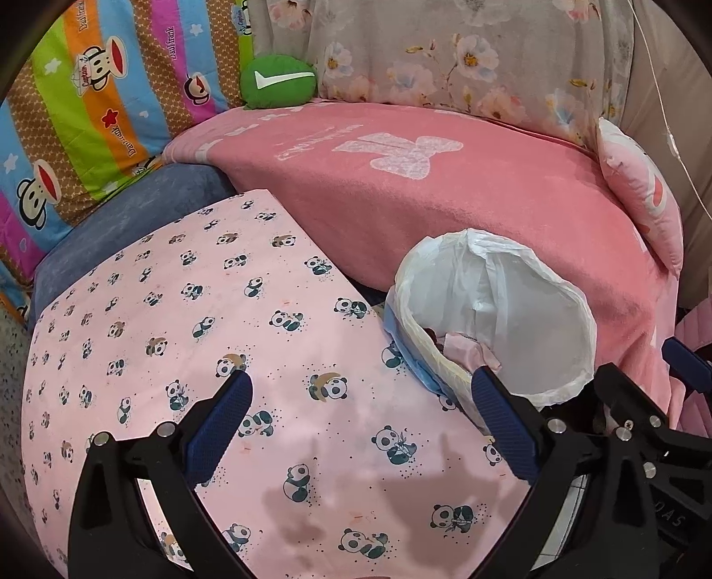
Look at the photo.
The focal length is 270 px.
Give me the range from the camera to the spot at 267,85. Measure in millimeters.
884 millimeters
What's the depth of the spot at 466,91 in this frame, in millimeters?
708 millimeters
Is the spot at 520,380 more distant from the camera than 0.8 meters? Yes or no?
no
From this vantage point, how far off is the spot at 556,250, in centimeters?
31.0 centimeters
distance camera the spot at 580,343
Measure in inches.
9.5 inches
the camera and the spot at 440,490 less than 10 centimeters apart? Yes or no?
no
